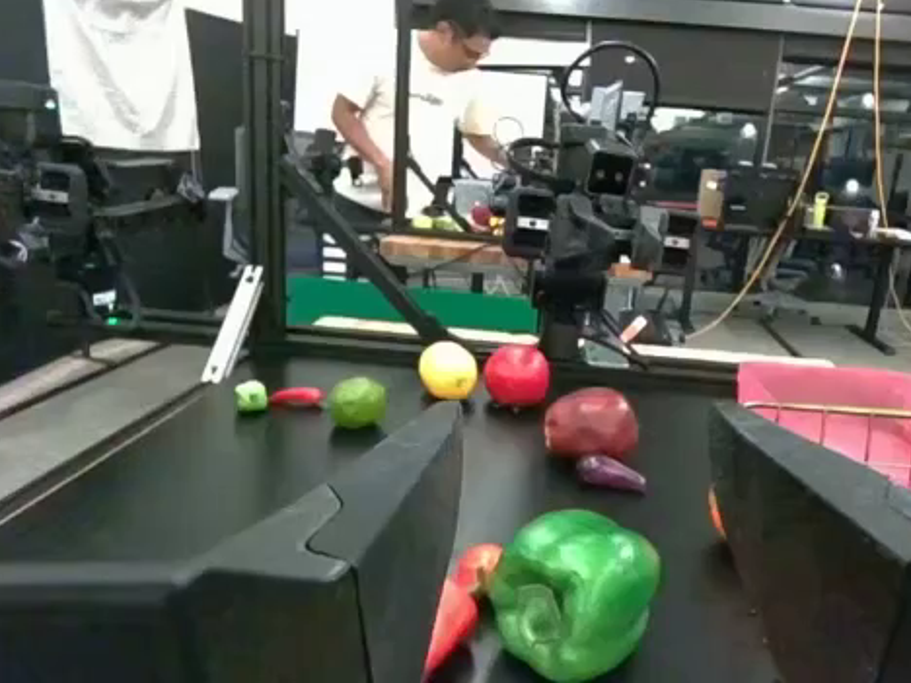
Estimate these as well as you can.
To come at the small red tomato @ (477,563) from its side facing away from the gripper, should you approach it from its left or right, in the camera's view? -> left
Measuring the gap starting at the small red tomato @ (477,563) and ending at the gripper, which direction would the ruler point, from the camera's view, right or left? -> right
